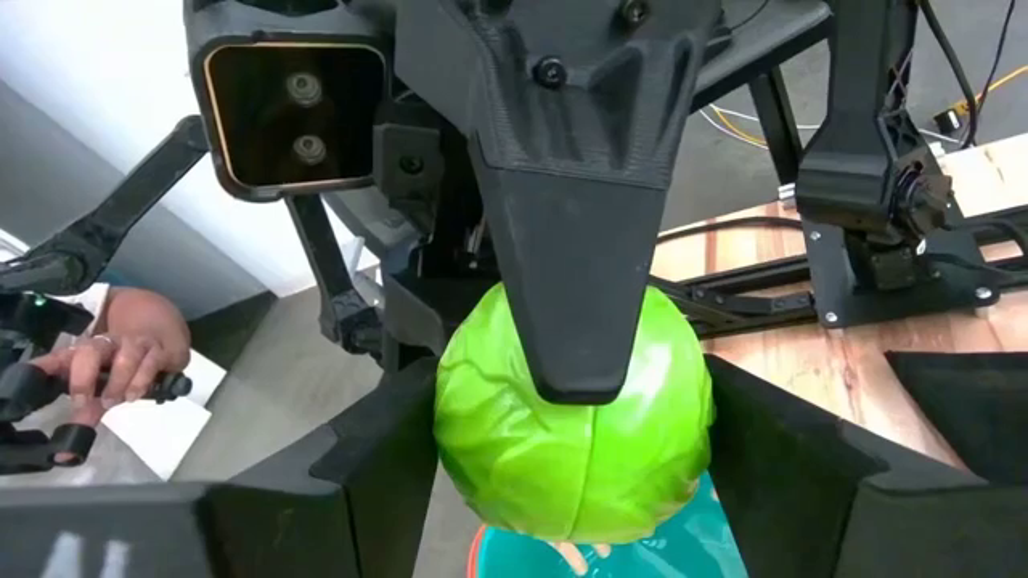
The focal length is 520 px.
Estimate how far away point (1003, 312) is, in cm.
41.1
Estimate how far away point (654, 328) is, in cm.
8.9
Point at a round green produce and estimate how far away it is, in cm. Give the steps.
Pixel: (569, 472)
Edges: (436, 413), (712, 416)
Apparent size = sqrt((712 - 436)**2 + (416 - 413)**2) = 276 px
True size ~ 4.8 cm
Distance = focal length * true size / apparent size = 520 * 4.8 / 276 = 9.0 cm
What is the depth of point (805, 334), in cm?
49.5
